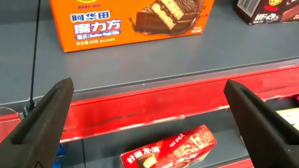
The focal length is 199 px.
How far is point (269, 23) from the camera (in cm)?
28.8
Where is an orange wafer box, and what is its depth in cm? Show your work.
Location: (131, 13)
Opposite edges: (53, 17), (208, 17)
Size in the image = 208 − 53 = 155 px
Real size ≈ 17.7 cm
Depth = focal length × real size / size in the image = 199 × 17.7 / 155 = 22.7 cm
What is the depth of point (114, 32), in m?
0.224
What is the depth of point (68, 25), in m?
0.202
